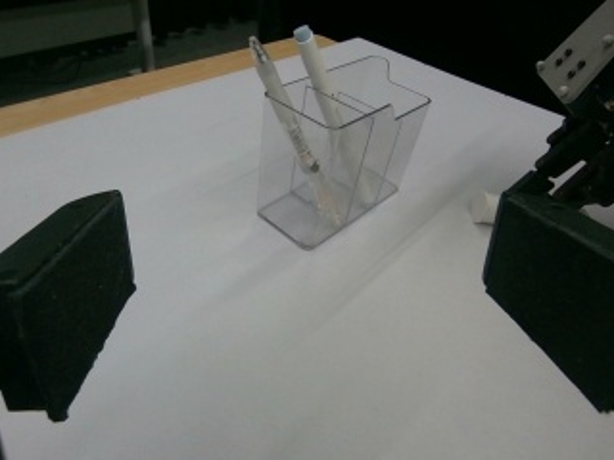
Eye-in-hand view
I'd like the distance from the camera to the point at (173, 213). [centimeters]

32.1 cm.

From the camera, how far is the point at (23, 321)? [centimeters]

5.8 cm.

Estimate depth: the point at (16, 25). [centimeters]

138.1 cm.

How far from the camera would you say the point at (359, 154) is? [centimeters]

28.2 cm.

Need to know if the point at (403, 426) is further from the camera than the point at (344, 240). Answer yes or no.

No.

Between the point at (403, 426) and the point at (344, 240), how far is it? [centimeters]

14.2 cm.

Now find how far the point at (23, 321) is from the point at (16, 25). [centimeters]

180.0 cm.

